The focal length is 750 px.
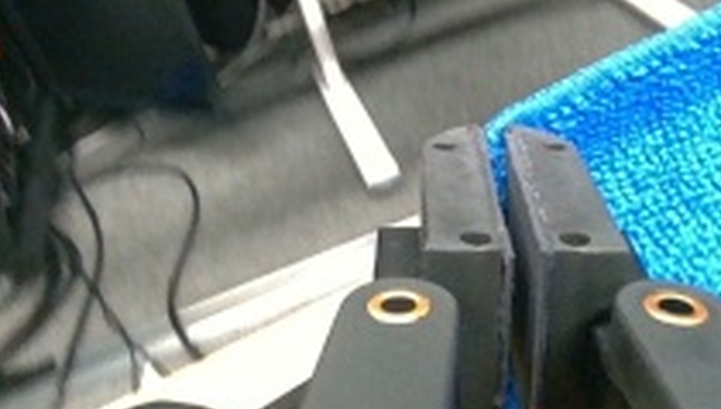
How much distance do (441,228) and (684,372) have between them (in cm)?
3.0

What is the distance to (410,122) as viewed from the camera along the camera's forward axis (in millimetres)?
1571

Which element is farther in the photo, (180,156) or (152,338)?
(180,156)

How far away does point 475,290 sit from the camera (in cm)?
7.8

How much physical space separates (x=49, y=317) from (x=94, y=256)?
0.486 feet

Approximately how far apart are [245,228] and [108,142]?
0.547 m

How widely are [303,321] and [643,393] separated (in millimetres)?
348

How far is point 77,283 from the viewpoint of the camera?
4.803ft

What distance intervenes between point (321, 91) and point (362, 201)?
37.0 centimetres

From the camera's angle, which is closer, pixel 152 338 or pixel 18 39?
pixel 152 338

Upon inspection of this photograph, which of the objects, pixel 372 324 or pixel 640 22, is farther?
pixel 640 22

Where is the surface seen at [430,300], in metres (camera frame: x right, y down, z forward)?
(0.007, 0.009, 0.071)

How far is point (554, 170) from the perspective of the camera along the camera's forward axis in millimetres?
93

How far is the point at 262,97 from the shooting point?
178.0 centimetres

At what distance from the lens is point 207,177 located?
1.611 meters

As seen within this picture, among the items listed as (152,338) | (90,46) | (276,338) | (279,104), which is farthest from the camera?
(279,104)

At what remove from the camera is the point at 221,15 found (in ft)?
6.137

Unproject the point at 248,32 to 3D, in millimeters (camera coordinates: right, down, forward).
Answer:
(-282, -441, 1908)

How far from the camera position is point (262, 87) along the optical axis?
1.813m

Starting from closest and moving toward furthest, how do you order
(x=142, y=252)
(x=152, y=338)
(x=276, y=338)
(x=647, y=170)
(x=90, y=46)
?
(x=647, y=170) < (x=276, y=338) < (x=152, y=338) < (x=142, y=252) < (x=90, y=46)

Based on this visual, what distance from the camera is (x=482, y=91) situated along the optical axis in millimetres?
1582

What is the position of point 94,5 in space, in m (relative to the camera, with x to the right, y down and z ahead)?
(-0.523, -0.396, 1.492)

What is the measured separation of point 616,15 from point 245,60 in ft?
2.987
